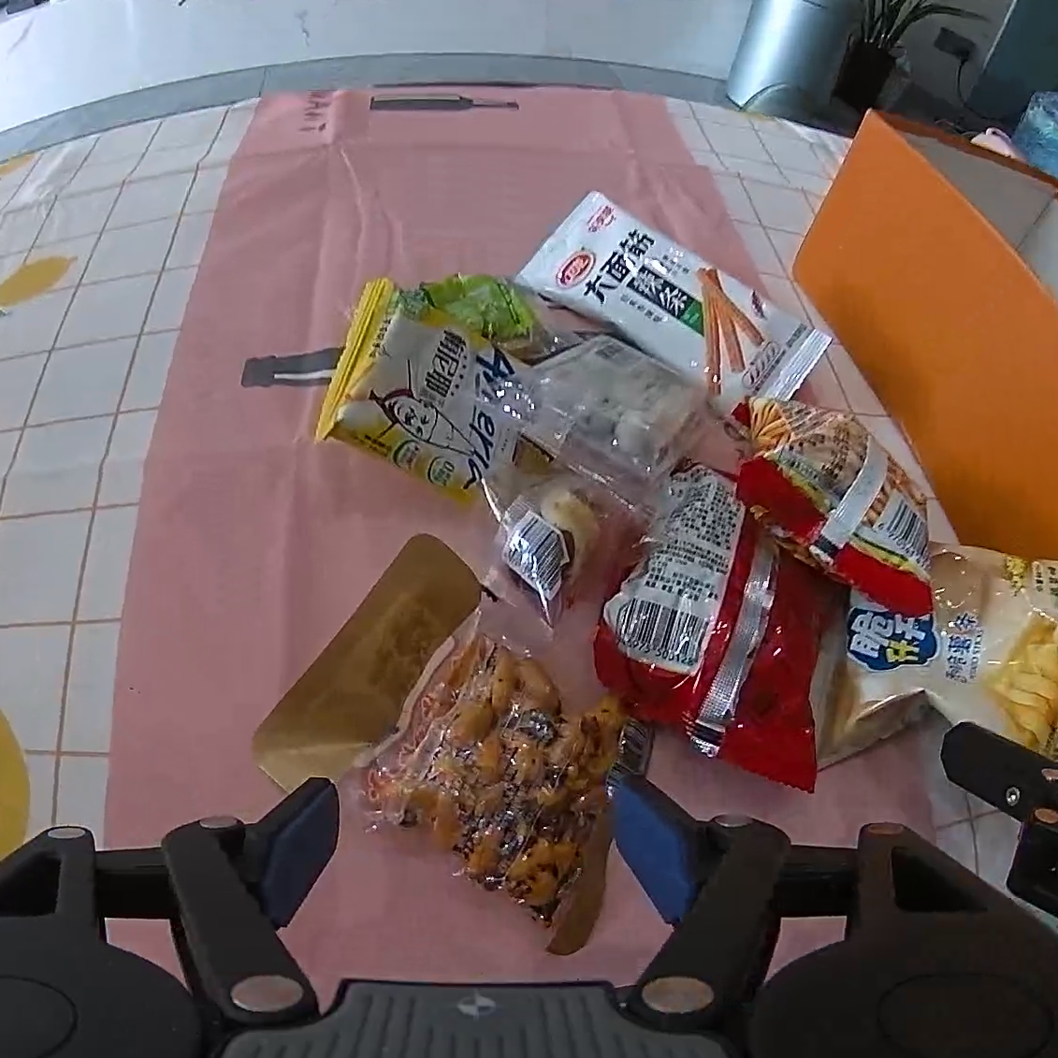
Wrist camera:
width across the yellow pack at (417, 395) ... 6.5 cm
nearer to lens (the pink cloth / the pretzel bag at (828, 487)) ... the pretzel bag
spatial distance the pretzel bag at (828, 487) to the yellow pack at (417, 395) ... 13.6 cm
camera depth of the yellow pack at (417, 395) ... 22.0 cm
